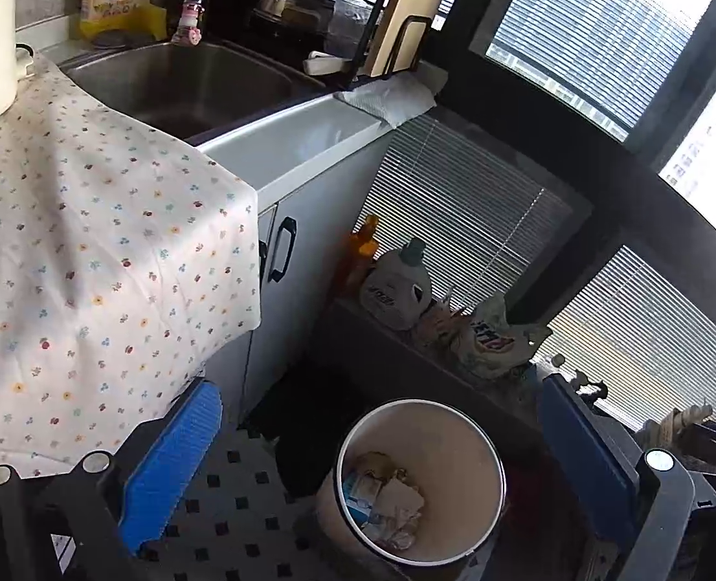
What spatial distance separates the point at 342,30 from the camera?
52.8 centimetres

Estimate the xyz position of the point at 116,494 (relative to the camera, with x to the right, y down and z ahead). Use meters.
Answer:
(-0.053, 0.045, 0.067)

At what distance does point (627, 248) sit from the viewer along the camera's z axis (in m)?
0.705

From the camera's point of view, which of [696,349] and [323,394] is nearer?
[696,349]

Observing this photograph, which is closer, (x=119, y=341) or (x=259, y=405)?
(x=119, y=341)

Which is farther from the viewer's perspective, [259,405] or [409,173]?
[259,405]

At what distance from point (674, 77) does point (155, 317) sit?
878 millimetres

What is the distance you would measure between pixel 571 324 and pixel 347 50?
0.794 m

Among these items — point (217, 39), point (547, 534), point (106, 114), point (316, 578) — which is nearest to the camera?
point (106, 114)

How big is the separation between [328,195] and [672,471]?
0.567 metres

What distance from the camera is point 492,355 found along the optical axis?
89.3 cm

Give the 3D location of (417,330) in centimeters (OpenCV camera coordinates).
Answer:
(15.1, 10.3, 100.2)

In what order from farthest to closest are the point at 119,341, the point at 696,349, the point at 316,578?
the point at 316,578 → the point at 696,349 → the point at 119,341

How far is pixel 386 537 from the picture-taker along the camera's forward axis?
57.9 centimetres

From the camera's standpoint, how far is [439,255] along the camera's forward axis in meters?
0.959

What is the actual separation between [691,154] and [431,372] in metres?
0.817

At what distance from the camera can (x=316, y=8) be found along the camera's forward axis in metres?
0.527

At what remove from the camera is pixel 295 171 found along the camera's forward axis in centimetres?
40.7

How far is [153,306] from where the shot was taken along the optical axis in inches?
11.26

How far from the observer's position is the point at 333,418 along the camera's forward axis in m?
1.214

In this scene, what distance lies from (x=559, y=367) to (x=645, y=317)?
24.9 cm

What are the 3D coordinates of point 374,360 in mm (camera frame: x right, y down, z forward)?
(45, 196, 1104)

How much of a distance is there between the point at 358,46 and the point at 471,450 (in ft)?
2.050
